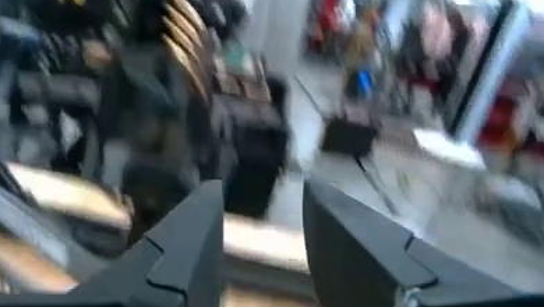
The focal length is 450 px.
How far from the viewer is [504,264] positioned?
126.07 inches

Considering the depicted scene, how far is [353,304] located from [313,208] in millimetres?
24

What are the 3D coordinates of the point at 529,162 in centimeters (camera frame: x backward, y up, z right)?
(-439.2, -7.3, 231.4)

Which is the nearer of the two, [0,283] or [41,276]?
[0,283]

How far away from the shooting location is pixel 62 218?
642 millimetres

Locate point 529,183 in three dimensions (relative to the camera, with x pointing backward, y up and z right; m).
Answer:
(-4.374, -0.261, 2.299)

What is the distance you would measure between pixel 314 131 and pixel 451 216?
1446mm

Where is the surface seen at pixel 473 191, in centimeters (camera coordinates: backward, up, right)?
(-425.4, -33.2, 176.6)

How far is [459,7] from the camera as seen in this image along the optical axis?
4.72 m

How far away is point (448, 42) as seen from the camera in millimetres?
4815

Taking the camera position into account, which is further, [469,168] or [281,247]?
[469,168]

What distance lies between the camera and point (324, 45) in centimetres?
495.0

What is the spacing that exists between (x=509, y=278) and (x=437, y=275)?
336.7 centimetres

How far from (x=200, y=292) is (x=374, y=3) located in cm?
508.2

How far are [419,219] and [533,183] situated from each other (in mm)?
1554

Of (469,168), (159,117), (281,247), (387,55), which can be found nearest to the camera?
(159,117)

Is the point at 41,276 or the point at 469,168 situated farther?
the point at 469,168

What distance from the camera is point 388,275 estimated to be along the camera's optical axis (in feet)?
0.22

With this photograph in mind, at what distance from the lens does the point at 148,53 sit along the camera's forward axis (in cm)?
28.9

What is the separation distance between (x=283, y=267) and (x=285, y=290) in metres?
0.06

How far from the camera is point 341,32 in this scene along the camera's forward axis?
4.89 metres

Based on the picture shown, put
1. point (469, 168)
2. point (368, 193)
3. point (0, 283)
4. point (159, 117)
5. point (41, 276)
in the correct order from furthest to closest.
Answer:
point (368, 193) → point (469, 168) → point (41, 276) → point (0, 283) → point (159, 117)

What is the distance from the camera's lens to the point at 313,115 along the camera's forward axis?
4.83m
